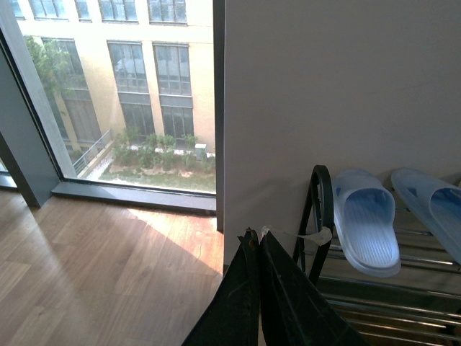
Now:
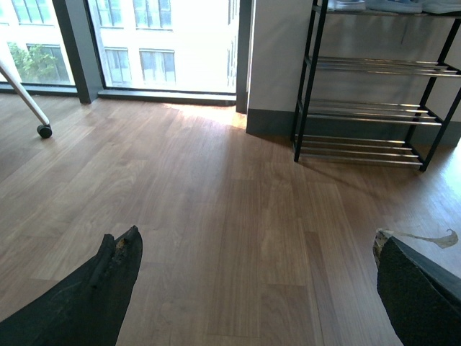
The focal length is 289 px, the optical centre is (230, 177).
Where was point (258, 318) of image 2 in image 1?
hidden
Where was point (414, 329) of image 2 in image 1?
on the gripper
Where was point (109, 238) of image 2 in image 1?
on the gripper
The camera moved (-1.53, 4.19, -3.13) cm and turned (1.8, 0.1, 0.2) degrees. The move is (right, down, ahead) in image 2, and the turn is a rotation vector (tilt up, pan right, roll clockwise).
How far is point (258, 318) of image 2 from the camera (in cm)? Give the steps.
In image 1: hidden, so can't triangulate
Depth by eye ≈ 59.3 cm
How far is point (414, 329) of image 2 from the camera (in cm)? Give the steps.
In image 1: it moves with the camera, so can't triangulate
Depth by eye ≈ 7.9 cm
